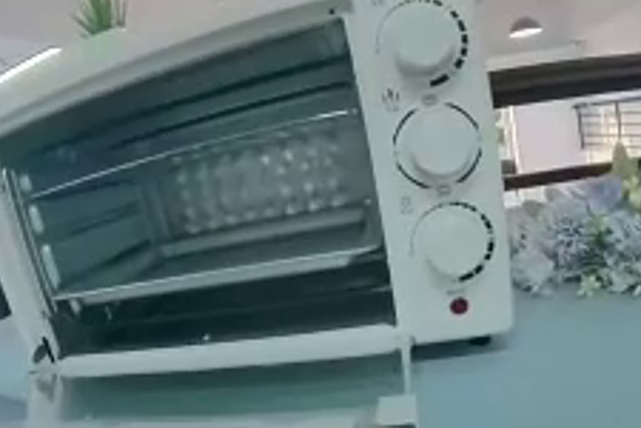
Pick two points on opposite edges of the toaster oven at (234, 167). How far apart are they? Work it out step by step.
Physical span ≈ 24.6 cm
Edges: (207, 20), (272, 362)
Span in the image = √((272 − 207)² + (362 − 20)²) = 348 px
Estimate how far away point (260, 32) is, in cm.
25.5
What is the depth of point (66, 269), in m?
0.401
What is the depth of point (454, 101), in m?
0.240
